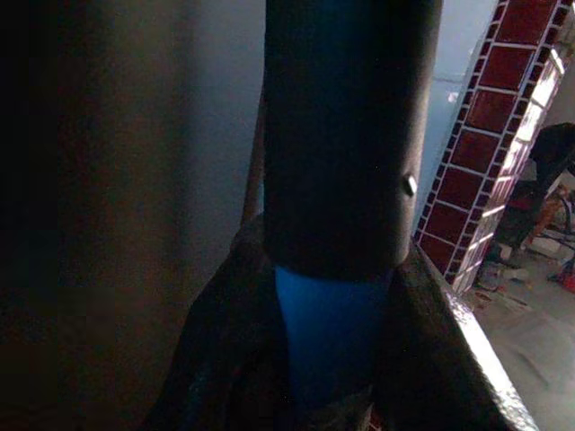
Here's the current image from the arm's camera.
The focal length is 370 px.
Given pixel 446,146 and pixel 195,185, the farther one from the lens is pixel 195,185.
The depth at pixel 305,344 is 6.0 cm.
Looking through the camera, pixel 427,186 is about 47.9 cm away.
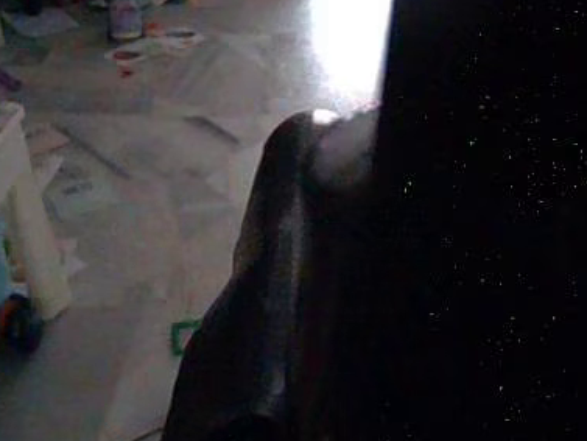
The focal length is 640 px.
Given pixel 22,293 and pixel 464,162, the farther one from the lens is pixel 22,293.
The depth at pixel 419,151 is 5.0 cm.
Looking through the camera, pixel 360,256 is about 6.5 cm away.
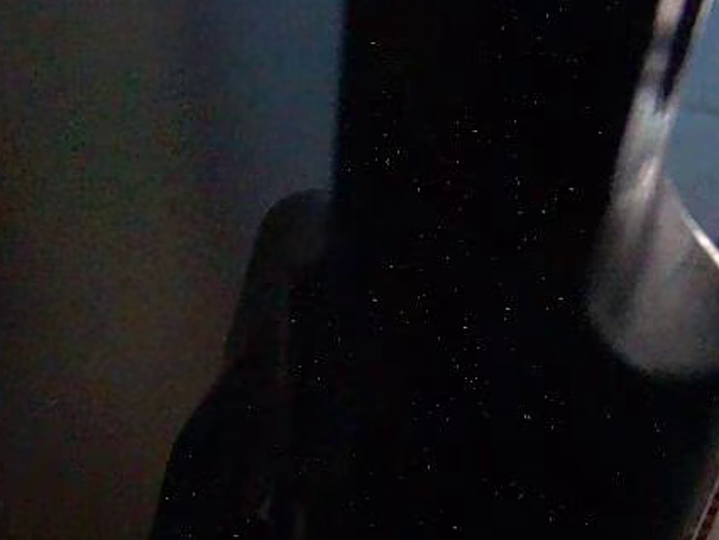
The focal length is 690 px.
Given pixel 466,75 and pixel 718,212, the farther one from the lens is pixel 718,212.
The depth at pixel 193,471 is 7.2 cm.
Looking through the camera, pixel 604,192 is about 5.6 cm away.
